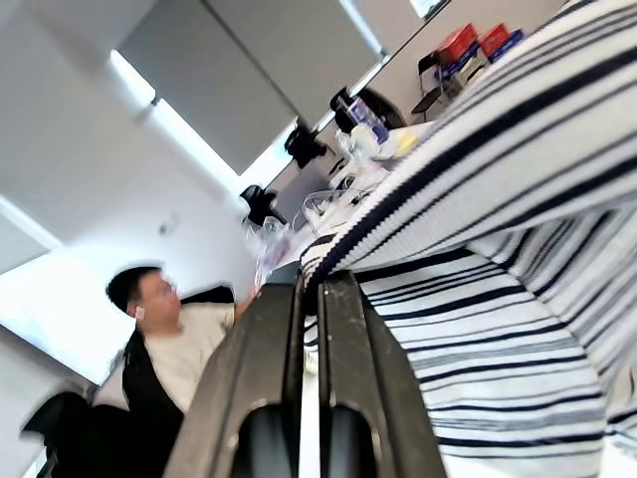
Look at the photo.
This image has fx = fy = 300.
Estimate how far from the lens the point at (534, 246) is. A rough figure will do. -> 109 mm
How far away does the point at (401, 441) sit from the point where this was shot? A rough figure will do. -> 49 mm
Report the depth value at the point at (580, 369). A rough figure will do. -> 126 mm
Measure the straight-line distance from the point at (510, 71) to the point at (534, 246). A rough figure will do. -> 60 mm
Find the distance between the point at (580, 417) and the camera. A rough figure will do. -> 133 mm
What is the direct line distance between the point at (580, 369) and the point at (580, 417)? A rough figure will do. -> 26 mm
What is the distance between the point at (401, 441) and the point at (564, 170), measured point to point? A rough figure will do. -> 78 mm
does the point at (346, 279) sit further than 44 mm away from the lens -> yes
